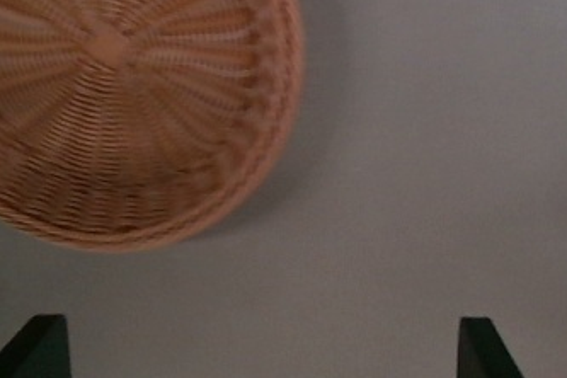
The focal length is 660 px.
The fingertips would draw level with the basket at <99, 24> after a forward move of 35 centimetres.
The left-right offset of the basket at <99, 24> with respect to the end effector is 15 centimetres left.
